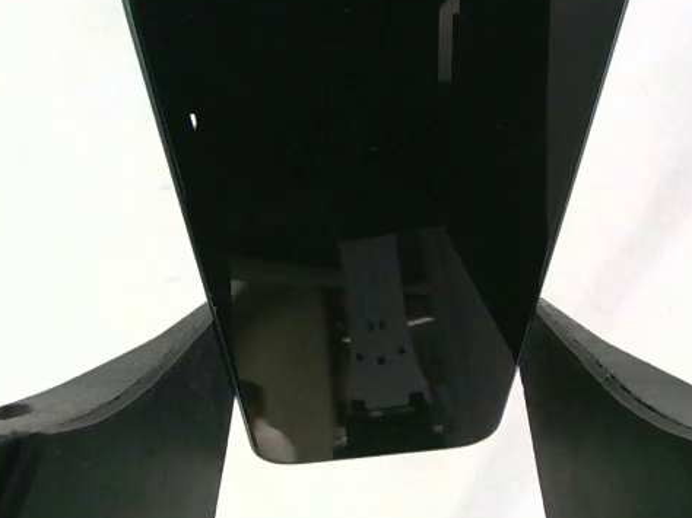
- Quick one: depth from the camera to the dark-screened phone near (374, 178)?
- roughly 9.0 cm
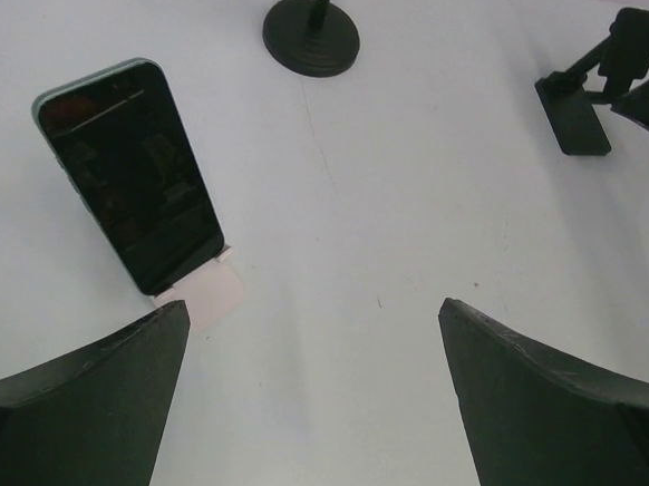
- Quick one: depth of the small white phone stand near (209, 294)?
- roughly 35.9 cm
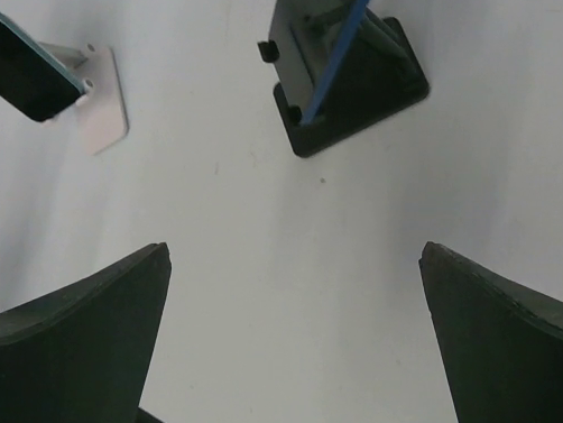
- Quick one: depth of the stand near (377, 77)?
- roughly 32.1 cm
